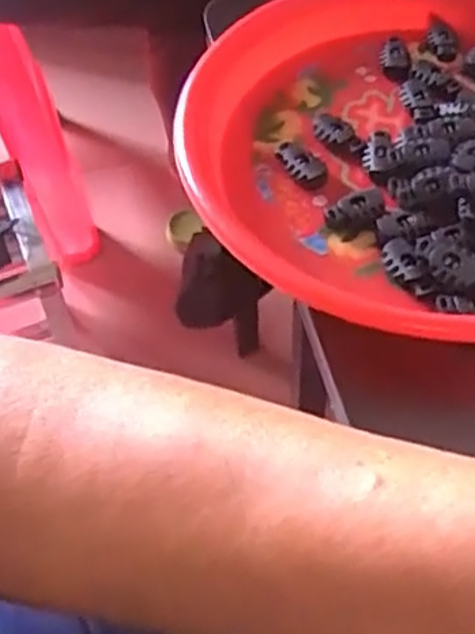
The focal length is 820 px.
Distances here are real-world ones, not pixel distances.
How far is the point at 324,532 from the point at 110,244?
115.5 centimetres

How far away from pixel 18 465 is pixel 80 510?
2.4 centimetres

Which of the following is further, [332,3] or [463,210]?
[332,3]

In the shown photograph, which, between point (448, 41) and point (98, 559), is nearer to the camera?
point (98, 559)

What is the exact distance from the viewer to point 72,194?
4.274 feet

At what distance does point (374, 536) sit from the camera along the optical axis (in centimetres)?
23.9

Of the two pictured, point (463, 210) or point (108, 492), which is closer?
point (108, 492)

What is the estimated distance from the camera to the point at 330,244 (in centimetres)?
36.2

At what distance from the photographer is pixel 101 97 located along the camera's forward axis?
1.637 meters

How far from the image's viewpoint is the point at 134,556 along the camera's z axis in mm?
270

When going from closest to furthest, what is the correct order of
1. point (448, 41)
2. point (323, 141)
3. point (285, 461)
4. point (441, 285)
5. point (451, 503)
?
point (451, 503)
point (285, 461)
point (441, 285)
point (323, 141)
point (448, 41)

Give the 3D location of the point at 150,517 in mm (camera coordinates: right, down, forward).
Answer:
(-26, 59, 266)

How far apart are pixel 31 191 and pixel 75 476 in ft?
3.403

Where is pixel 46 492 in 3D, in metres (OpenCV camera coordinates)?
(-0.058, 0.053, 0.272)

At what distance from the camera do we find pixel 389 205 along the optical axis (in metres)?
0.363

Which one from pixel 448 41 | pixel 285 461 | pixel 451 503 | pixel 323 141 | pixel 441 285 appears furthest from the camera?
pixel 448 41

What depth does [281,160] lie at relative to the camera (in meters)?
0.388

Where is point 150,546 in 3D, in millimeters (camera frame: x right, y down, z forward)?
(-26, 68, 267)

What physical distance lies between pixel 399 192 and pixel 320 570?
17.7 cm

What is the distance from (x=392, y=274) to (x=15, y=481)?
0.166 metres

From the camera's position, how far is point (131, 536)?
0.878 ft

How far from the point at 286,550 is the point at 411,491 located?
0.135ft

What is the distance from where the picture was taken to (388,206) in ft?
1.193
